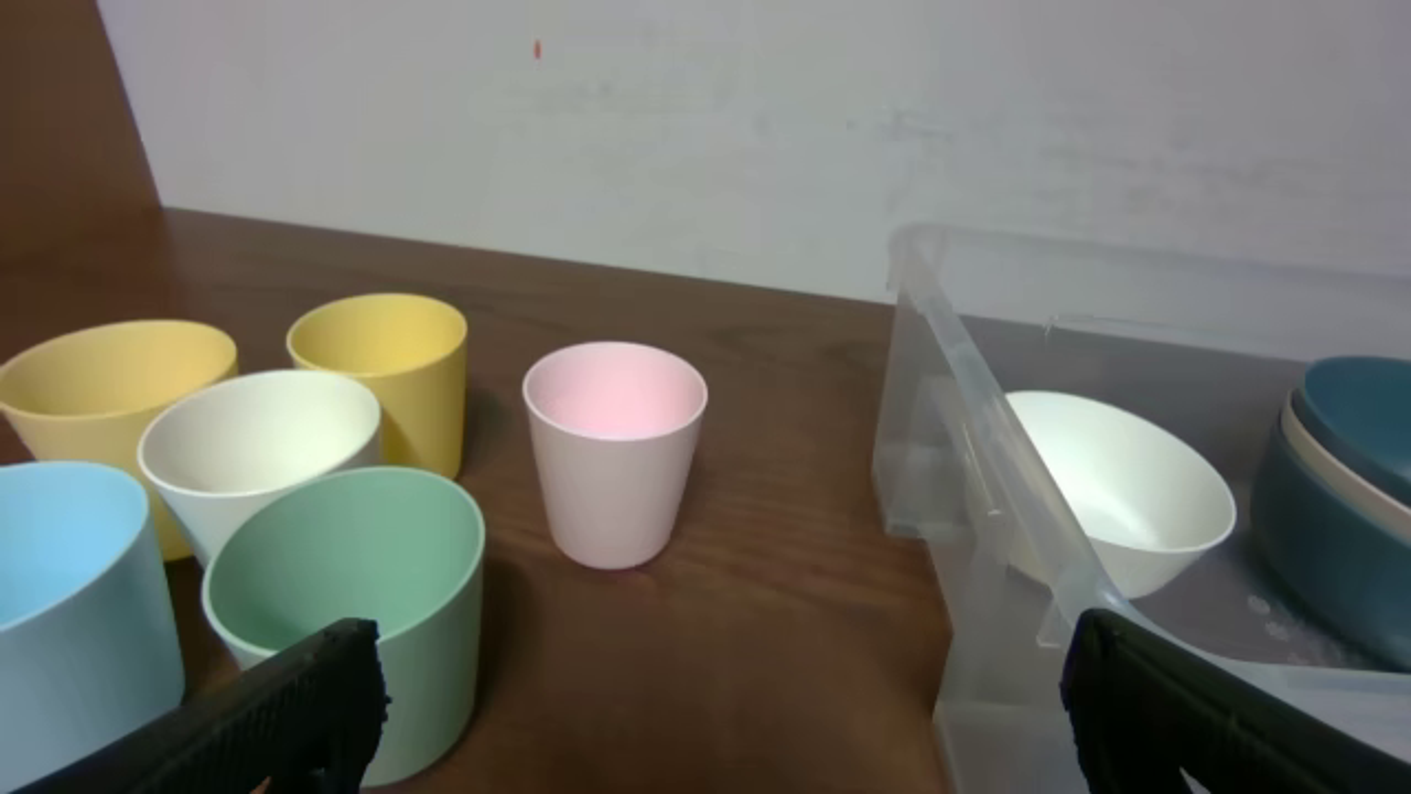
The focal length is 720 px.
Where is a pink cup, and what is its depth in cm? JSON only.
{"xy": [614, 393], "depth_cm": 34.2}
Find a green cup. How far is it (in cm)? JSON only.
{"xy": [360, 548], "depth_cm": 25.4}
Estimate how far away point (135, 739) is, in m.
0.06
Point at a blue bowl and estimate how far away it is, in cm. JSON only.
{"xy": [1354, 395], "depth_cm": 33.3}
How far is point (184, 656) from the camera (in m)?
0.27
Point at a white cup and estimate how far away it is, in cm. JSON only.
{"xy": [276, 428], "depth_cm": 29.1}
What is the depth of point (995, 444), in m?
0.20
